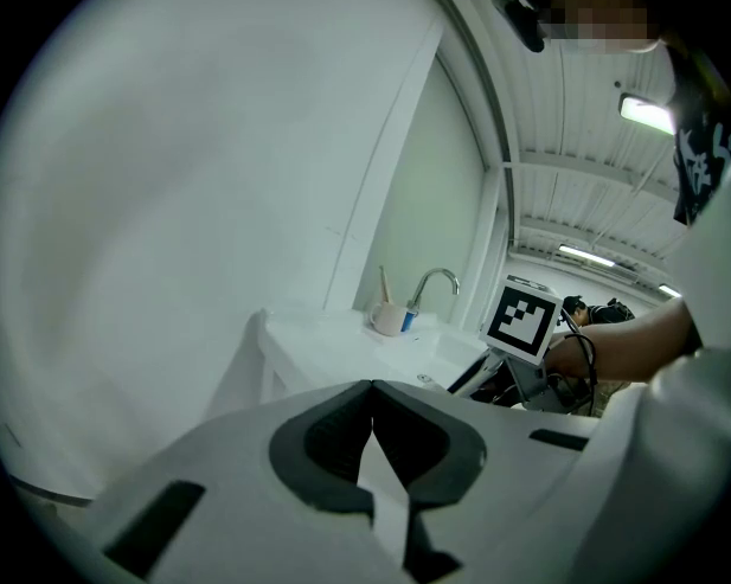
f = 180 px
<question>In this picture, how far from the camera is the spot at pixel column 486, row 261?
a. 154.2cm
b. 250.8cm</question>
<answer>b. 250.8cm</answer>
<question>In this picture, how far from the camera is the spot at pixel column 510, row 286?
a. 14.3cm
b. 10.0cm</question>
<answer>a. 14.3cm</answer>
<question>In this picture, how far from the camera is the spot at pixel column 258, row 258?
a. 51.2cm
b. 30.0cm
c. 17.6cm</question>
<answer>b. 30.0cm</answer>
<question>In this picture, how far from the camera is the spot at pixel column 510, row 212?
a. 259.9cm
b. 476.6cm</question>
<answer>a. 259.9cm</answer>
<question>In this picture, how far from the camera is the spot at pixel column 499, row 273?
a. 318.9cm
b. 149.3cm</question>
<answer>a. 318.9cm</answer>
